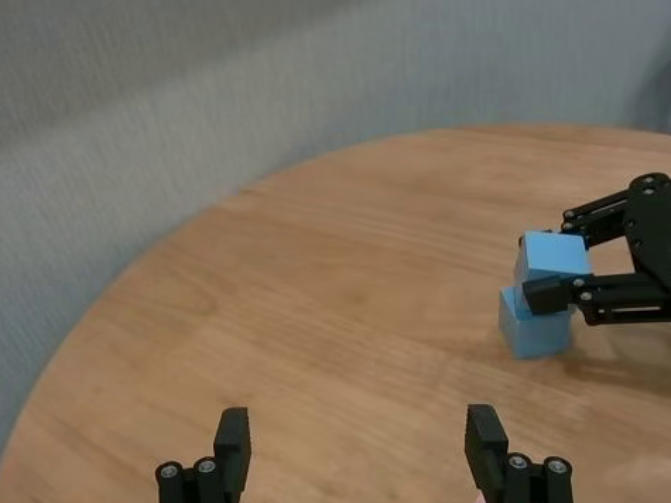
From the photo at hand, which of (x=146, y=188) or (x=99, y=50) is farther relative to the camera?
(x=146, y=188)

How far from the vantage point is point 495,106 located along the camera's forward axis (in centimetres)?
78.0

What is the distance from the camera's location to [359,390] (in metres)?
0.32

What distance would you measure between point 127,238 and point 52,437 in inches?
7.58

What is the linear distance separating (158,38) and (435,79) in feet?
1.17

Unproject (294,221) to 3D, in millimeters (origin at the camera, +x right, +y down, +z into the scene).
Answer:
(-35, -26, 474)

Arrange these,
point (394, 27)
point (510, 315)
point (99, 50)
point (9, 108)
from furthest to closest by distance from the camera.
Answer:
point (394, 27) > point (99, 50) > point (9, 108) > point (510, 315)

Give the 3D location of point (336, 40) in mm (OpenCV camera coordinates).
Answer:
(1, -208, 551)

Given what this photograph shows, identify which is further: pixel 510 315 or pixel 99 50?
pixel 99 50

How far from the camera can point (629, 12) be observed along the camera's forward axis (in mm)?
948

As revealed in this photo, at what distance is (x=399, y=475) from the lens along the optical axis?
0.27m

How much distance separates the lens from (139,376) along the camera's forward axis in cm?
35.7

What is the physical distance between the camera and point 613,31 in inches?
36.98

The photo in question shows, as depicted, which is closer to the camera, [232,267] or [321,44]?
[232,267]

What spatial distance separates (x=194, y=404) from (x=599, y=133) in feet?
1.38

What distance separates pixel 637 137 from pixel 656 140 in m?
0.01

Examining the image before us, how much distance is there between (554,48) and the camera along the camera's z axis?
2.730 ft

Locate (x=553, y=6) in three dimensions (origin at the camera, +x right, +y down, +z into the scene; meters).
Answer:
(0.303, -0.341, 0.786)

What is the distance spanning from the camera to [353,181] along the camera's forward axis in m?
0.51

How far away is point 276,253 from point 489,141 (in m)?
0.23

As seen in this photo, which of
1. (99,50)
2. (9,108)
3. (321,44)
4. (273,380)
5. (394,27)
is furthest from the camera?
(394,27)

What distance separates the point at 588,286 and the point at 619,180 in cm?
22.1

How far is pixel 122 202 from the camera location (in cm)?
45.9
